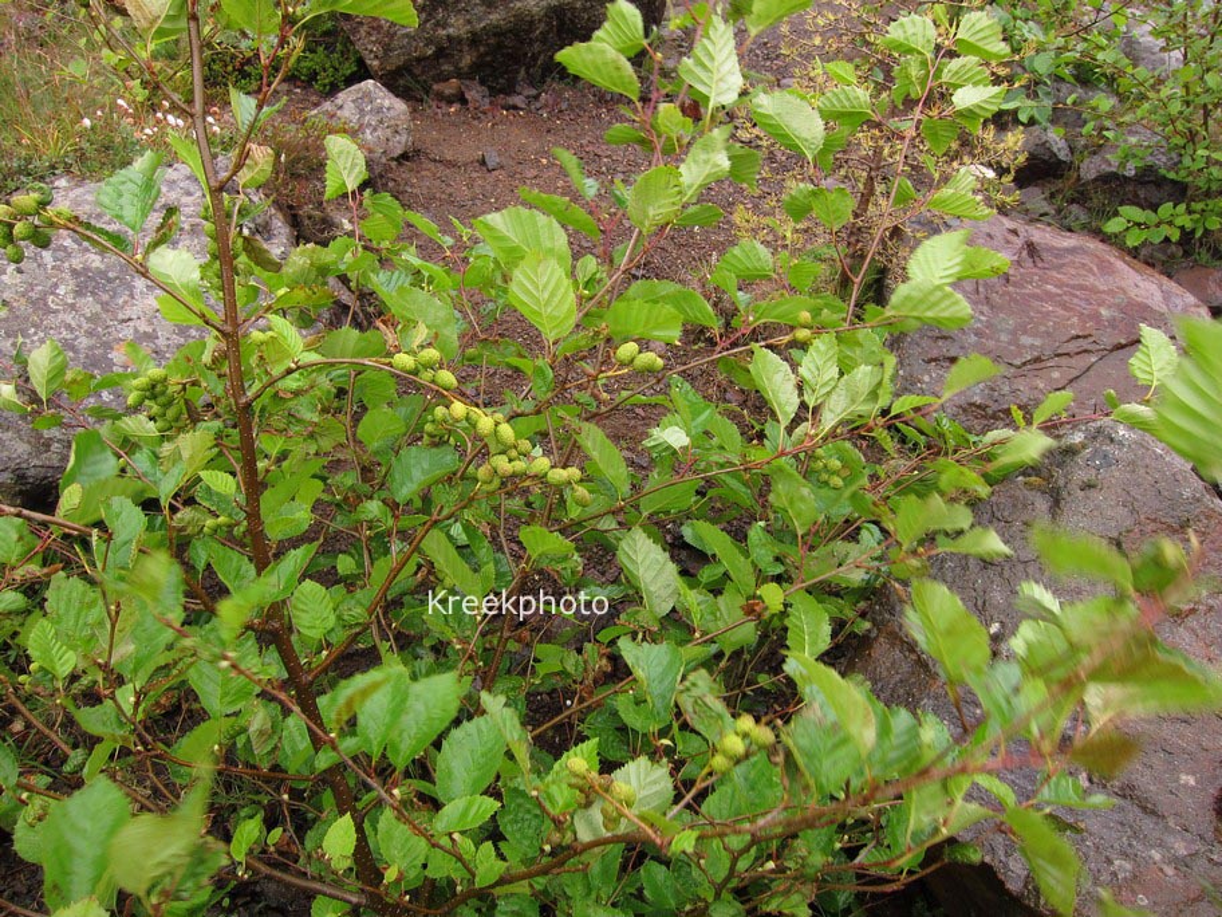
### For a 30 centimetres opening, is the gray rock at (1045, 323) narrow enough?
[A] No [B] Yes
[A]

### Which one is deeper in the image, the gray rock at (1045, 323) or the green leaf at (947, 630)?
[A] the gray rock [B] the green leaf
[A]

